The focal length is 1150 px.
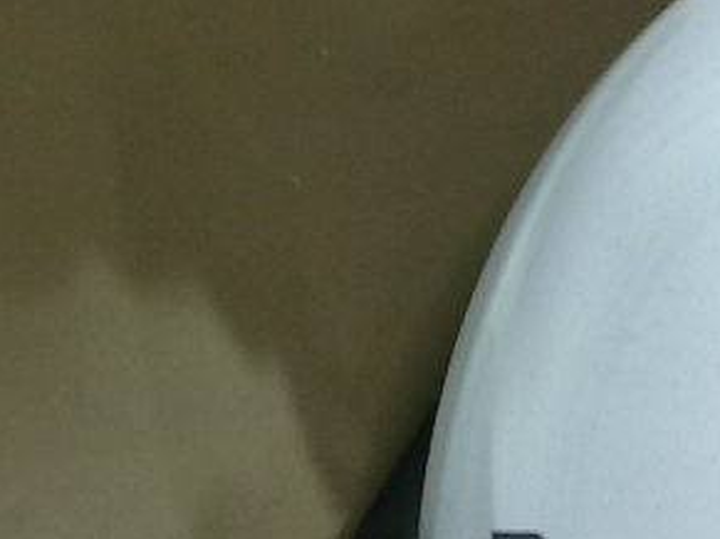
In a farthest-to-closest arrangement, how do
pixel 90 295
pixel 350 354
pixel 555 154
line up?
pixel 350 354 > pixel 90 295 > pixel 555 154

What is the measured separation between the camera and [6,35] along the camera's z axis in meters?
0.170

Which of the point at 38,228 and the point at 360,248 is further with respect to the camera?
the point at 360,248

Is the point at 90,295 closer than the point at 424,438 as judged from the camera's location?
Yes

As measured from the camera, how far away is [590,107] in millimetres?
167

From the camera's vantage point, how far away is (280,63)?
18.6 centimetres

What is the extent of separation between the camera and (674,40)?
166 millimetres

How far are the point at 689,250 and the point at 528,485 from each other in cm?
4.5

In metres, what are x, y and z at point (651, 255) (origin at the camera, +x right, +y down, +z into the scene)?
(0.045, -0.002, 0.179)

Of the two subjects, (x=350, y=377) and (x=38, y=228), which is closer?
(x=38, y=228)

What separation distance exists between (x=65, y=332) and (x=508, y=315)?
0.075 meters

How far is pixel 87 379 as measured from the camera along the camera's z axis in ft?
0.632

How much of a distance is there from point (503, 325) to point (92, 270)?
2.77 inches

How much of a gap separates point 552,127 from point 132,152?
0.250ft

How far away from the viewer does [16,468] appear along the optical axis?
0.634ft

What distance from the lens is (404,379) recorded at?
214 millimetres

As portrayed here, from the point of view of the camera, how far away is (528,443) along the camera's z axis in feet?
0.556

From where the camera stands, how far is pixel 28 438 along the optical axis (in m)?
0.192

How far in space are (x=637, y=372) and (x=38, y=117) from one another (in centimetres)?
10.1

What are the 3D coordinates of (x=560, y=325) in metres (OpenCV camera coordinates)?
(0.029, 0.008, 0.170)

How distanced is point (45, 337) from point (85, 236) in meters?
0.018

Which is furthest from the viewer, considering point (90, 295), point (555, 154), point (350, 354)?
point (350, 354)

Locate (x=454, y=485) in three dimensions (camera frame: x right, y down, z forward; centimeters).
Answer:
(1.2, 2.8, 14.9)
